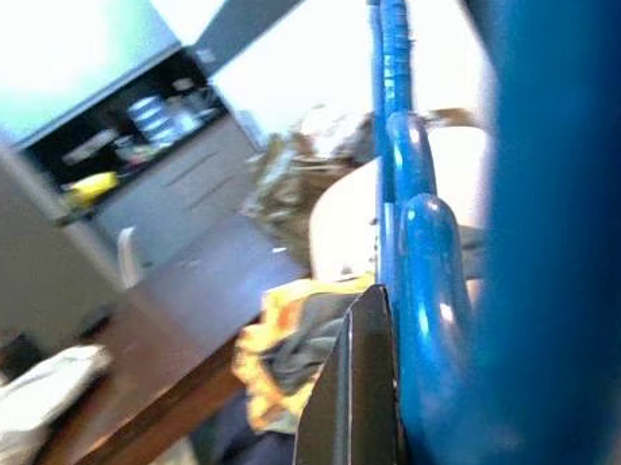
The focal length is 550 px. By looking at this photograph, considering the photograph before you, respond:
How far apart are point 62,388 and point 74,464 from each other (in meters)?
0.197

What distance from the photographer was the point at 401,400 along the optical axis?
7.0cm

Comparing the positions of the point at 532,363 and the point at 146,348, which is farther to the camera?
the point at 146,348

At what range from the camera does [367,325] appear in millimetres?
84

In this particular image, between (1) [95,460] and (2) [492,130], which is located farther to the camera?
(1) [95,460]

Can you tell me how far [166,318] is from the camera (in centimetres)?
91.1

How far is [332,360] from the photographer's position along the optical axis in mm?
82

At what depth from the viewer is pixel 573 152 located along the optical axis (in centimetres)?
4.1

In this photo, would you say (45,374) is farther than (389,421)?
Yes

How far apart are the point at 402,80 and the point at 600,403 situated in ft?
0.259

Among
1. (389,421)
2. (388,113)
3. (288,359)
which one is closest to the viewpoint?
(389,421)

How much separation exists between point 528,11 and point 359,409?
1.99 inches

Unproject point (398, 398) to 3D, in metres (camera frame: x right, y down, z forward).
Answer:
(0.012, 0.022, 0.070)

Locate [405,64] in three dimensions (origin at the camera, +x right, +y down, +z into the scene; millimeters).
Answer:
(21, -36, 114)

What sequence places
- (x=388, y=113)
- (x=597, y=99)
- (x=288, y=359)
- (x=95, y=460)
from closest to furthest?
1. (x=597, y=99)
2. (x=388, y=113)
3. (x=288, y=359)
4. (x=95, y=460)

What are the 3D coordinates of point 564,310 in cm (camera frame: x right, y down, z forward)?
(2.4, 0.7, 4.9)

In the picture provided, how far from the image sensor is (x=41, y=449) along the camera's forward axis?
2.492 feet

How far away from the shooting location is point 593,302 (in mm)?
47

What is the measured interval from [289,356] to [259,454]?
7.5 cm

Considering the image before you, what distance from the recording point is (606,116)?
3.8 centimetres

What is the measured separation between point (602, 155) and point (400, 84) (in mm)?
77

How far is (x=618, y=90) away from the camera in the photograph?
3.6 centimetres
